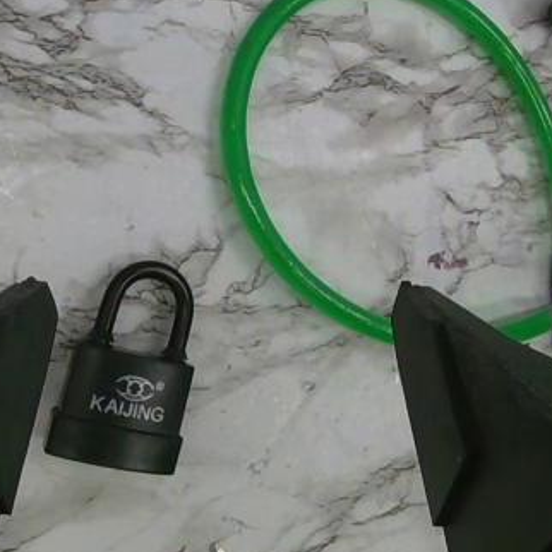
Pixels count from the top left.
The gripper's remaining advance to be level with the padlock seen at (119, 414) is 36 mm.
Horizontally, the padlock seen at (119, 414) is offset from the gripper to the left.
